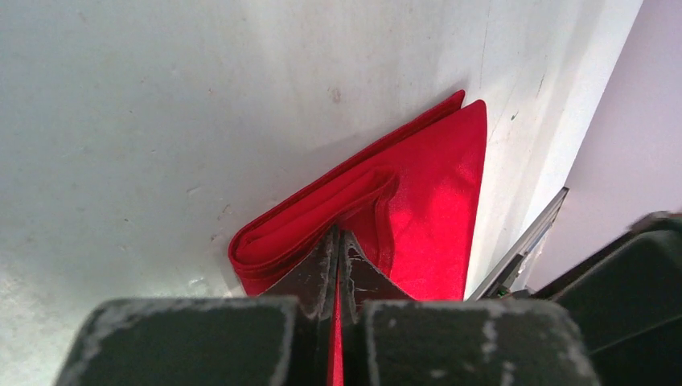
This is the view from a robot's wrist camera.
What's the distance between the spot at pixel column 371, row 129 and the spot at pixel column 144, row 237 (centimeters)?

about 9.3 cm

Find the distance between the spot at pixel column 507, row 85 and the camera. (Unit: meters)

about 0.234 m

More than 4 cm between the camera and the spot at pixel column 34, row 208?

yes

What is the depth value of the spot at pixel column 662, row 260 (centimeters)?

about 9.6 cm

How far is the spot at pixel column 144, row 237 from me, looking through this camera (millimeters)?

about 93 mm

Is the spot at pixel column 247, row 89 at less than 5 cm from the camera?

no

